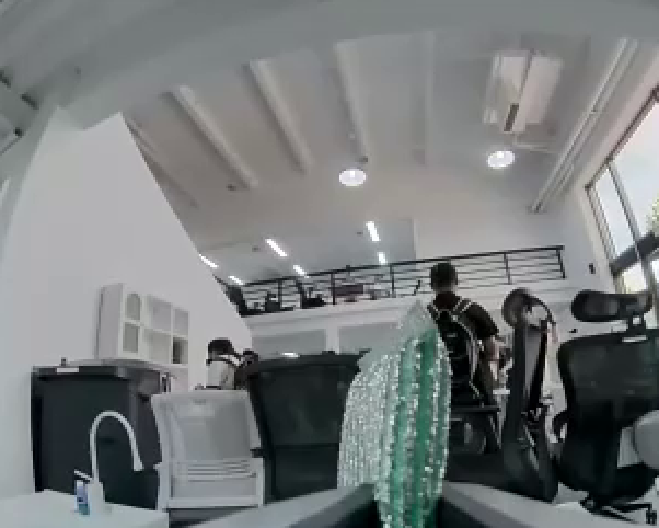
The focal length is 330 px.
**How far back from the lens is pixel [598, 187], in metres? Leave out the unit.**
5.156

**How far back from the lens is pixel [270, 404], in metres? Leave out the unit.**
1.144

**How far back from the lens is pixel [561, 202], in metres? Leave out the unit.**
6.061

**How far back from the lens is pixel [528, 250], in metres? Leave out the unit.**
6.089

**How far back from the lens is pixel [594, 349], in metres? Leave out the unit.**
0.866

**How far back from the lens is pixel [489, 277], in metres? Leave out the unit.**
6.273

